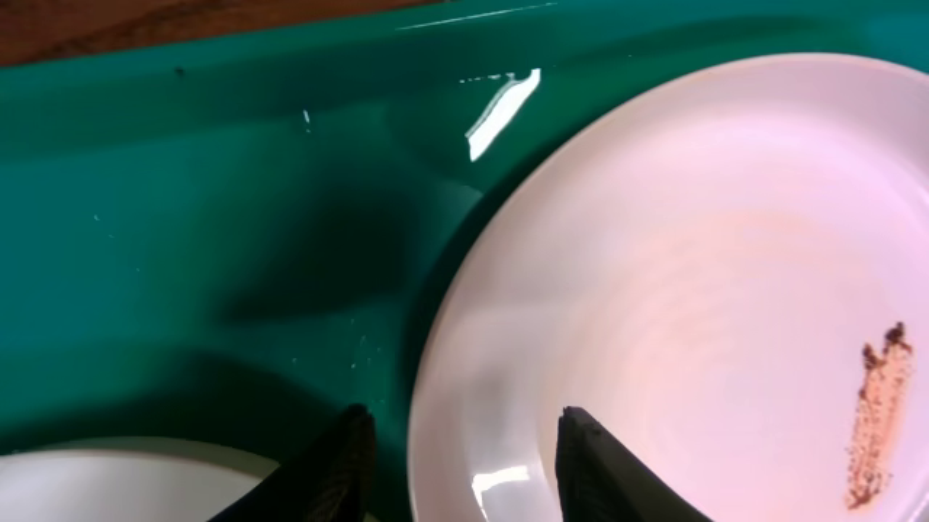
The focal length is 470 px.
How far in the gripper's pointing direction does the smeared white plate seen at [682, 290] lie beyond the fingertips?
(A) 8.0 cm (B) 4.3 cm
B

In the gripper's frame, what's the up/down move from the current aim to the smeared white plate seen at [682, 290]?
up by 0.8 cm

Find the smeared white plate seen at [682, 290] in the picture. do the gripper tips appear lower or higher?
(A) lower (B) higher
A

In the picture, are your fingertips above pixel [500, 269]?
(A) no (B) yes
A

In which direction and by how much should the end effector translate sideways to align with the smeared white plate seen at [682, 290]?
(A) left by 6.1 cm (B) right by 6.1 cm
B

